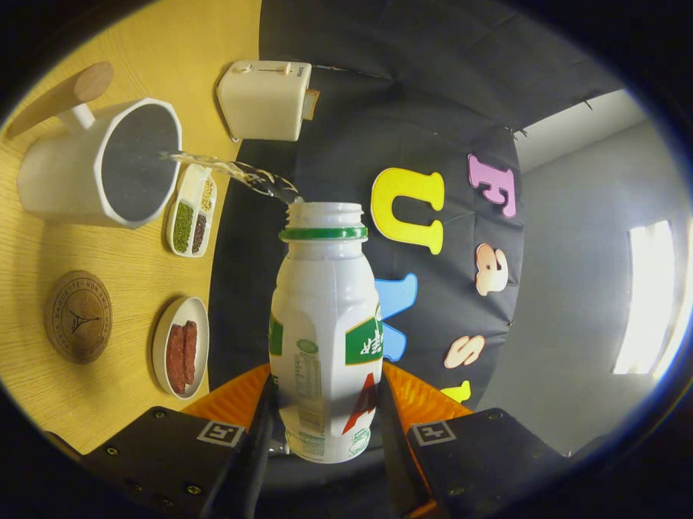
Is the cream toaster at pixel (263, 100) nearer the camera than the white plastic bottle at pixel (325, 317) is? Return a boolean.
false
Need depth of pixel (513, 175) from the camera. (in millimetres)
Roughly 1074 mm.
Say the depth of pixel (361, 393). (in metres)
Close to 0.102 m.
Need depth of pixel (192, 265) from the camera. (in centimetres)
Close to 43.1 cm.
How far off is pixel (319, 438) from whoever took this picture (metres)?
Depth: 0.099 m.
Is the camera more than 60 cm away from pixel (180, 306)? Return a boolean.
false
